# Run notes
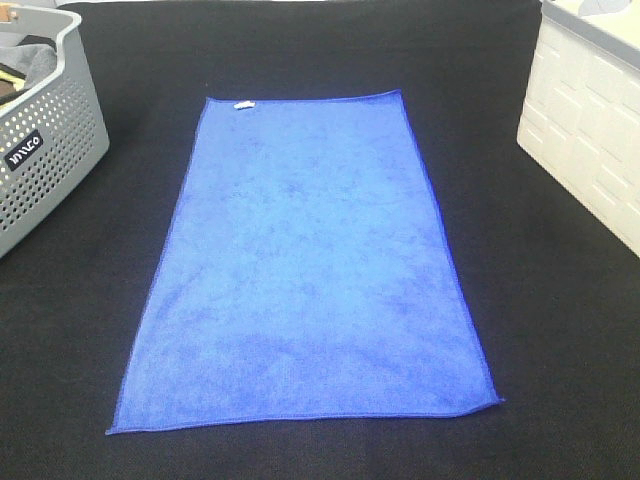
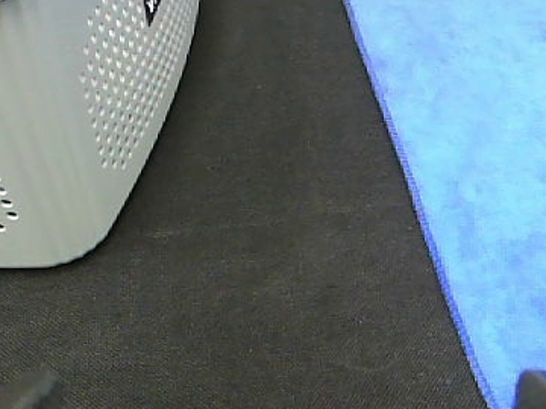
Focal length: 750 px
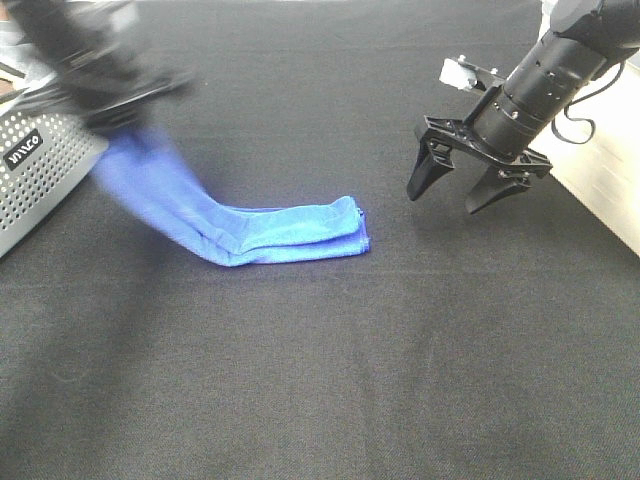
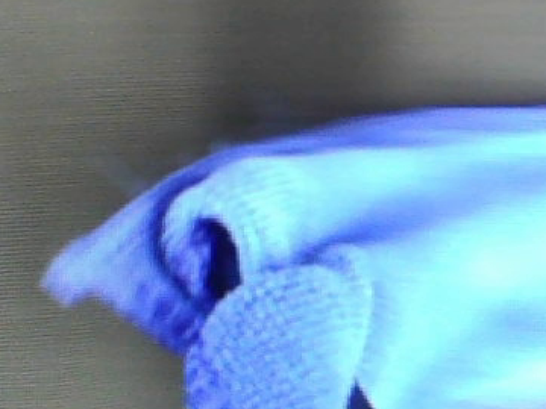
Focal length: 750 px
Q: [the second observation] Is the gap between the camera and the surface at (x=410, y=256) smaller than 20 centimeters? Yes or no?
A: no
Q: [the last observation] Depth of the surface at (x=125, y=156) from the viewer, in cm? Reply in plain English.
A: The surface at (x=125, y=156) lies at roughly 24.2 centimeters from the camera.
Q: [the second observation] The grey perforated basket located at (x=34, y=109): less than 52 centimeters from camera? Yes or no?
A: yes
